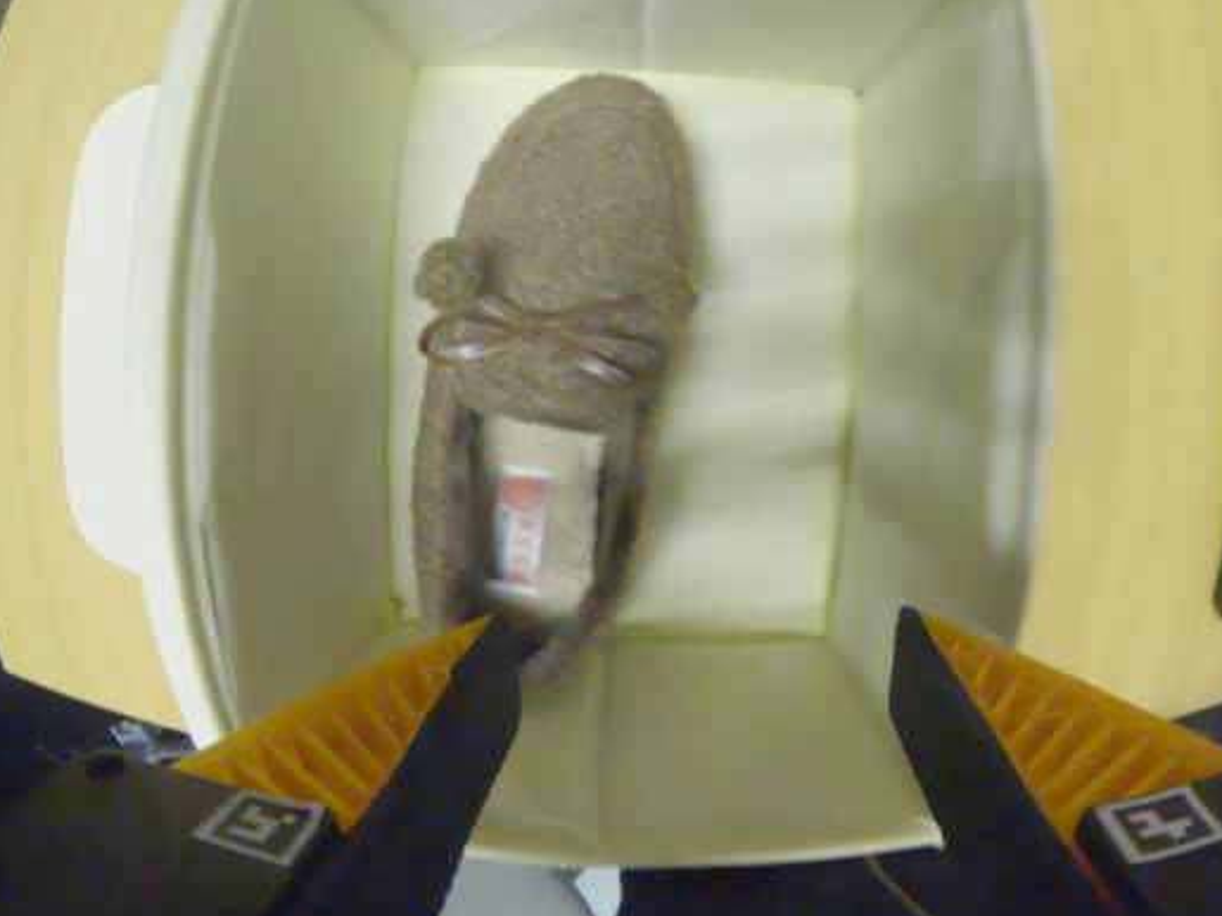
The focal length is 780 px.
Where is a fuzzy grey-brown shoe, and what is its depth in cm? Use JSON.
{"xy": [558, 274], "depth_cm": 22.4}
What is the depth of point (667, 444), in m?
0.311
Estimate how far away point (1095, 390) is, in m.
0.348
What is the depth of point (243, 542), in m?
0.173
